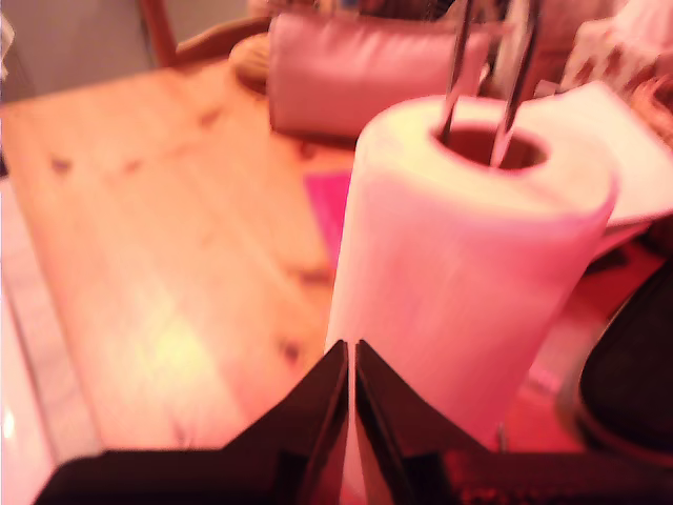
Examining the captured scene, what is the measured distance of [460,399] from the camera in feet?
0.679

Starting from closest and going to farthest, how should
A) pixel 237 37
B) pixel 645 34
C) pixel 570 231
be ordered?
1. pixel 570 231
2. pixel 645 34
3. pixel 237 37

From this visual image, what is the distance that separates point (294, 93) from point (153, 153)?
190 millimetres

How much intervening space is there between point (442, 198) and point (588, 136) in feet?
1.246

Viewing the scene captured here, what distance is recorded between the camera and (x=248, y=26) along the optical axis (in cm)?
85.1

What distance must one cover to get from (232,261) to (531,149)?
0.320 meters

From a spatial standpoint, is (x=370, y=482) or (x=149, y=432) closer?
(x=370, y=482)

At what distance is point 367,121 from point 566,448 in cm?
41.9

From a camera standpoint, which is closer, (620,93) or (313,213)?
(313,213)

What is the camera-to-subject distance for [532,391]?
357 mm

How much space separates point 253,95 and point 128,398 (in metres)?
0.501

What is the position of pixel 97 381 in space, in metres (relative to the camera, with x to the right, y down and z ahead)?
(-0.183, 0.094, 0.356)

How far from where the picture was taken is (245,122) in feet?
2.139

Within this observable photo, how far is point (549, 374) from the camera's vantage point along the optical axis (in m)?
0.369

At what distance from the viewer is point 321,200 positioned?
0.524 meters

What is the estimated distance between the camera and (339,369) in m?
0.110

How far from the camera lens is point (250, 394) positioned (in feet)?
1.154

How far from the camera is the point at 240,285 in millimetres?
431

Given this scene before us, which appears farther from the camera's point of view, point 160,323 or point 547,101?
point 547,101

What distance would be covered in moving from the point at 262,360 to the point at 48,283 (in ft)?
0.700

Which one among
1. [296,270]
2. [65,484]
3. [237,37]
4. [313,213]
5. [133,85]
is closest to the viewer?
[65,484]

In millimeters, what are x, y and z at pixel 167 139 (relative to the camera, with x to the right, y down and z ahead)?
(-226, -149, 614)

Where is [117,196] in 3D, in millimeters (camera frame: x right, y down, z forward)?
(-248, -65, 524)
